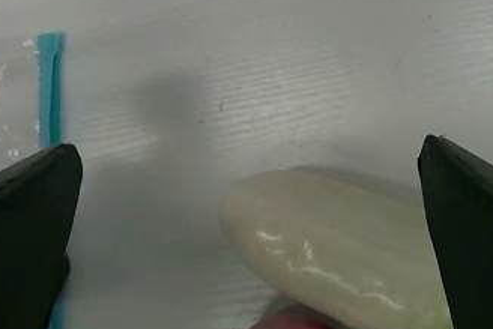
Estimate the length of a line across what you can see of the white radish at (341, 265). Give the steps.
Physical span ≈ 5.4 cm
Endpoints: (326, 313), (366, 192)
Span in the image = √((366 - 326)² + (313 - 192)²) = 127 px
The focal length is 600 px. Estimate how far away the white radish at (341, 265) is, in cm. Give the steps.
Depth = focal length · physical span / span in the image = 600 · 5.4 / 127 = 25.5 cm
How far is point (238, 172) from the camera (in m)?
0.31
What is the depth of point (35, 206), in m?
0.12
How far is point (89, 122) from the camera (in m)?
0.34
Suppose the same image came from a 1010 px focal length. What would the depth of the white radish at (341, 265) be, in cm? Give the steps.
Depth = focal length · physical span / span in the image = 1010 · 5.4 / 127 = 42.9 cm
